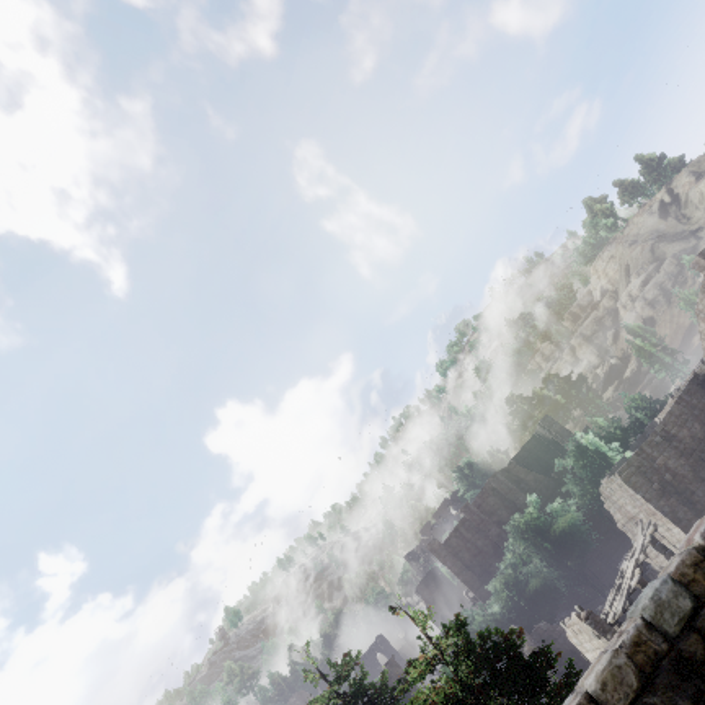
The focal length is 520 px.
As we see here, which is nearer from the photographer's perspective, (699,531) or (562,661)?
(699,531)

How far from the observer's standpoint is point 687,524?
31067mm

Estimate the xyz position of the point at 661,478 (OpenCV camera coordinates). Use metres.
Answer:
(18.70, 7.50, 32.71)

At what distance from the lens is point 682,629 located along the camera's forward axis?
6.76 metres

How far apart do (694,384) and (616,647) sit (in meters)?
35.1

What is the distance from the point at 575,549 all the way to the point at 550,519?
2.71 metres

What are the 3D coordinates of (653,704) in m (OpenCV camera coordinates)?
(3.50, 4.06, 6.47)

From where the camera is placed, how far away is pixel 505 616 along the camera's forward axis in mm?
41661

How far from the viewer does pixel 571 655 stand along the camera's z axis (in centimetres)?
3680

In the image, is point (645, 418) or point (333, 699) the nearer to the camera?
point (333, 699)

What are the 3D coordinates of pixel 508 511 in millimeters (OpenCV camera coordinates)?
(15687, 15800, 54326)

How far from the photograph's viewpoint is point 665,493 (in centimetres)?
3195

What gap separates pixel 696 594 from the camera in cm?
692

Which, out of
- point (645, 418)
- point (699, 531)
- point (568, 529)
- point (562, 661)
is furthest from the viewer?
point (645, 418)

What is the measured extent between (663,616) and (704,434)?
108 feet

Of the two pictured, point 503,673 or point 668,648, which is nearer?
point 668,648

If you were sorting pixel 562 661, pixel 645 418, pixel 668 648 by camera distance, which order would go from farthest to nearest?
pixel 645 418 > pixel 562 661 > pixel 668 648

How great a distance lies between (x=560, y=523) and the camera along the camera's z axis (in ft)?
146

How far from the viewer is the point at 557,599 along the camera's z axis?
42.2 m

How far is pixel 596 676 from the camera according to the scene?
662cm

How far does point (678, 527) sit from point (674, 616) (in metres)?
29.0

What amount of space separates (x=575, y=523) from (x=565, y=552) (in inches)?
101

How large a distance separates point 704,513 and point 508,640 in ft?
80.6
